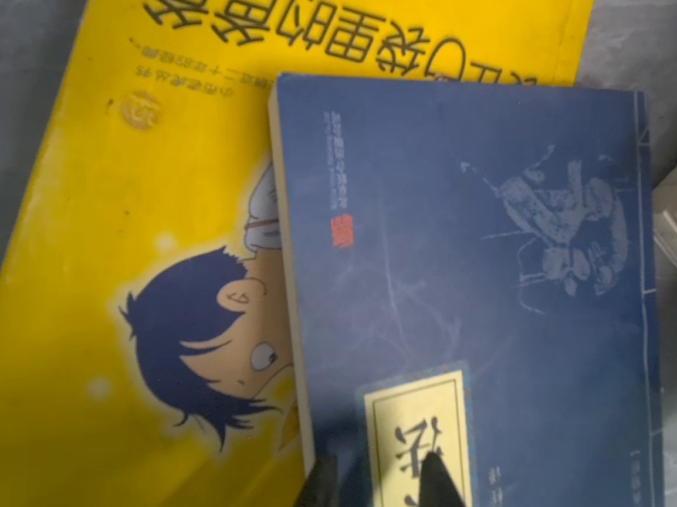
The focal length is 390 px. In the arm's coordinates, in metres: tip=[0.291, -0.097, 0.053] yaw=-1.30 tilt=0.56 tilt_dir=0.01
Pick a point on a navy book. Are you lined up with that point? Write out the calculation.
Navy book: pixel (480, 261)
Spot straight below the gripper: (374, 469)
Error right in the picture ≈ 0.031 m
Error up in the picture ≈ 0.049 m
Picture right, in the arm's axes = (cos(yaw), sin(yaw)) = (cos(-1.30), sin(-1.30)) = (0.267, -0.964)
Picture up, in the arm's axes = (-sin(yaw), cos(yaw)) = (0.964, 0.267)
Move = error right · picture right + error up · picture up = 0.031 · (0.267, -0.964) + 0.049 · (0.964, 0.267) = (0.056, -0.017) m
Goal = tip + move = (0.291, -0.097) + (0.056, -0.017) = (0.347, -0.114) m
Length of the move = √(0.056² + (-0.017)²) = 0.059 m
Lined up (within 0.02 m)? 0.059 ≥ 0.02, so no
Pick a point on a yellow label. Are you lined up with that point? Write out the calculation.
Yellow label: pixel (416, 431)
Spot straight below the gripper: (374, 469)
Error right in the picture ≈ 0.011 m
Error up in the picture ≈ 0.007 m
Picture right, in the arm's axes = (cos(yaw), sin(yaw)) = (cos(-1.30), sin(-1.30)) = (0.267, -0.964)
Picture up, in the arm's axes = (-sin(yaw), cos(yaw)) = (0.964, 0.267)
Move = error right · picture right + error up · picture up = 0.011 · (0.267, -0.964) + 0.007 · (0.964, 0.267) = (0.010, -0.009) m
Goal = tip + move = (0.291, -0.097) + (0.010, -0.009) = (0.301, -0.106) m
Length of the move = √(0.010² + (-0.009)²) = 0.013 m
Lined up (within 0.02 m)? 0.013 < 0.02, so yes
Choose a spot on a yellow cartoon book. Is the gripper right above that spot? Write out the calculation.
Yellow cartoon book: pixel (115, 261)
Spot straight below the gripper: (374, 469)
Error right in the picture ≈ -0.066 m
Error up in the picture ≈ 0.049 m
Picture right, in the arm's axes = (cos(yaw), sin(yaw)) = (cos(-1.30), sin(-1.30)) = (0.267, -0.964)
Picture up, in the arm's axes = (-sin(yaw), cos(yaw)) = (0.964, 0.267)
Move = error right · picture right + error up · picture up = -0.066 · (0.267, -0.964) + 0.049 · (0.964, 0.267) = (0.030, 0.077) m
Goal = tip + move = (0.291, -0.097) + (0.030, 0.077) = (0.321, -0.020) m
Length of the move = √(0.030² + 0.077²) = 0.083 m
Lined up (within 0.02 m)? 0.083 ≥ 0.02, so no
